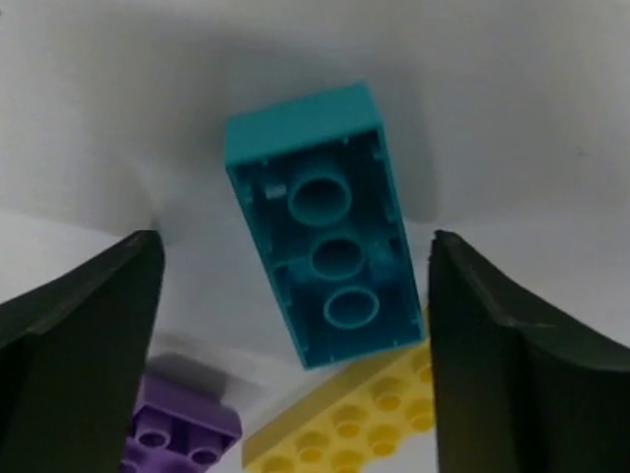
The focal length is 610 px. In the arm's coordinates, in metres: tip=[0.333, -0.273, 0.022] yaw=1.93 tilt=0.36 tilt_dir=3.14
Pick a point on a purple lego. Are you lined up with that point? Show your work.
Purple lego: pixel (181, 431)
Going straight down, the gripper lands at: (275, 248)
Gap right in the picture ≈ -0.028 m
Gap up in the picture ≈ -0.057 m
Picture right, in the arm's axes = (cos(yaw), sin(yaw)) = (cos(1.93), sin(1.93)) = (-0.352, 0.936)
Picture up, in the arm's axes = (-sin(yaw), cos(yaw)) = (-0.936, -0.352)
Move = gap right × picture right + gap up × picture up = -0.028 × (-0.352, 0.936) + (-0.057) × (-0.936, -0.352) = (0.063, -0.006) m
Goal = tip + move = (0.333, -0.273) + (0.063, -0.006) = (0.396, -0.279) m
Length of the move = √(0.063² + (-0.006)²) = 0.063 m
Lined up (within 0.02 m)? 0.063 ≥ 0.02, so no
